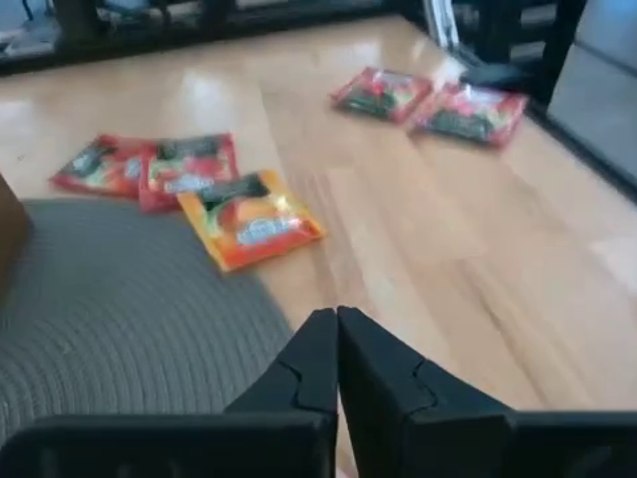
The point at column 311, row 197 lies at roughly 0.269 m from the camera.
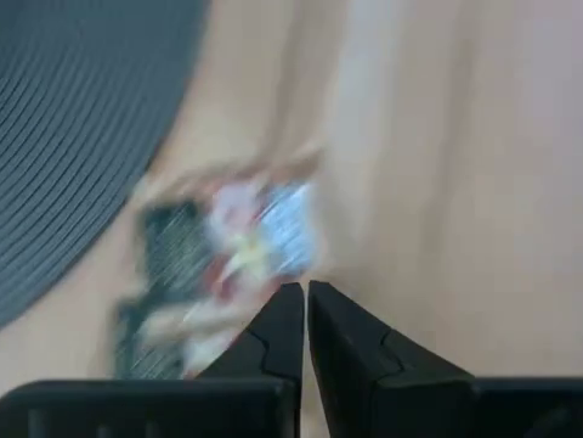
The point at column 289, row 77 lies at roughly 0.174 m from the camera.
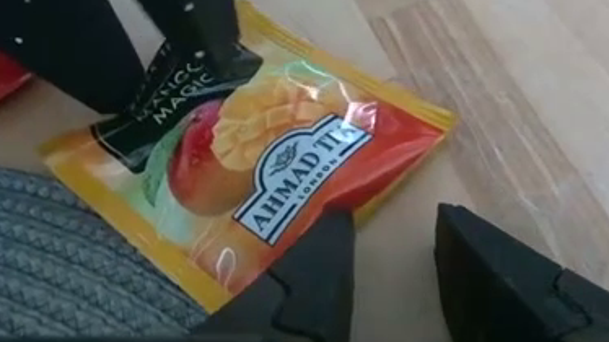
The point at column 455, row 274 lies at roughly 0.092 m from the camera.
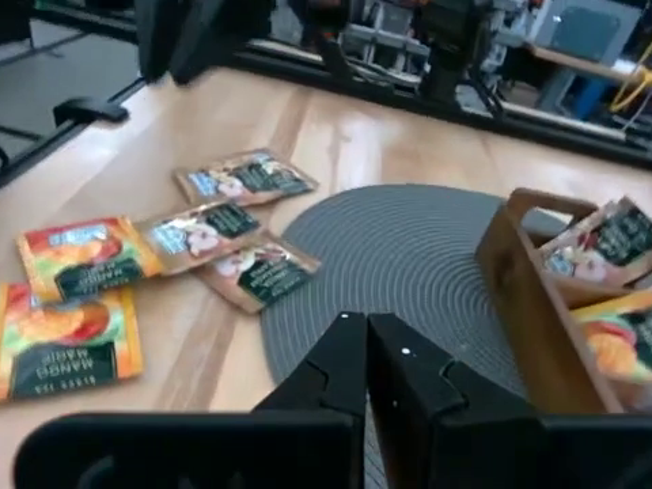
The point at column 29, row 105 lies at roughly 2.083 m from the camera.
